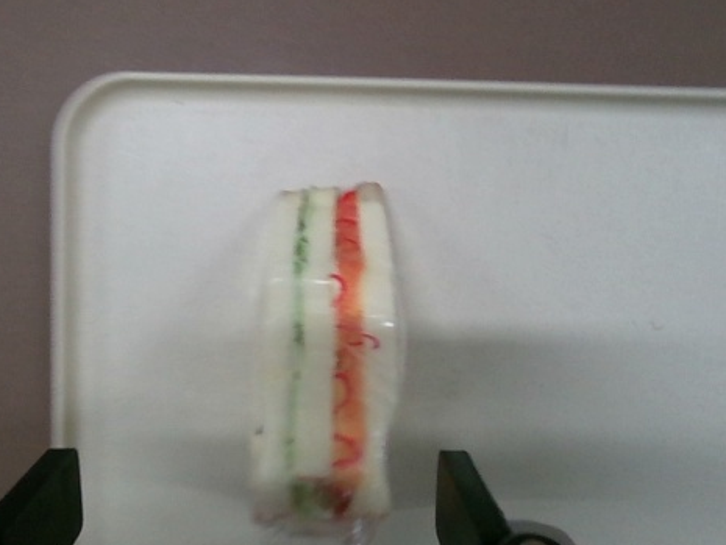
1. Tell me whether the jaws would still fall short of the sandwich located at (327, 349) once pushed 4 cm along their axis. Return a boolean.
True
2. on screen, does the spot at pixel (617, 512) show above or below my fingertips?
Below
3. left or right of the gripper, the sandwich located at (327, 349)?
Right
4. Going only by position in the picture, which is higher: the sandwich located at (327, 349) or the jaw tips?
The sandwich located at (327, 349)
